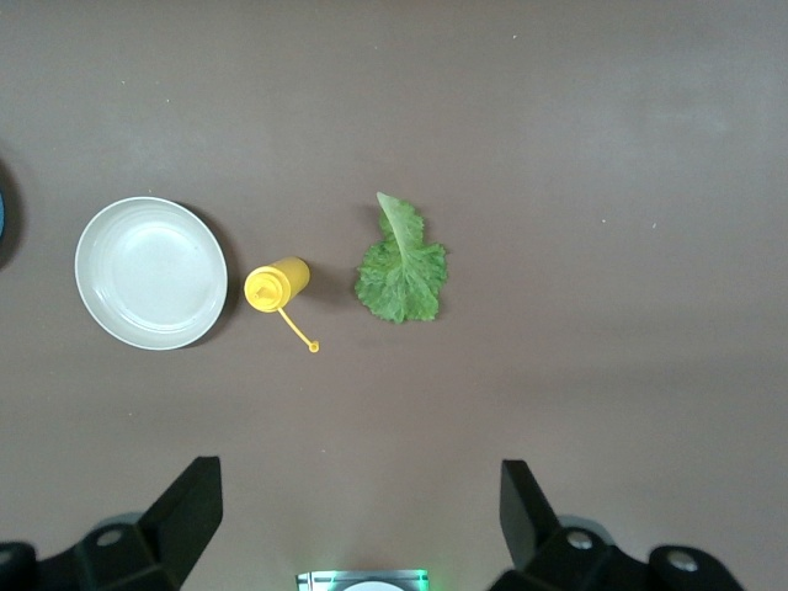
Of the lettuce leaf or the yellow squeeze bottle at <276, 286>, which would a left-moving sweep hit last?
the yellow squeeze bottle

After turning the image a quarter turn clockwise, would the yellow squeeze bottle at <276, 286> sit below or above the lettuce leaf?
above

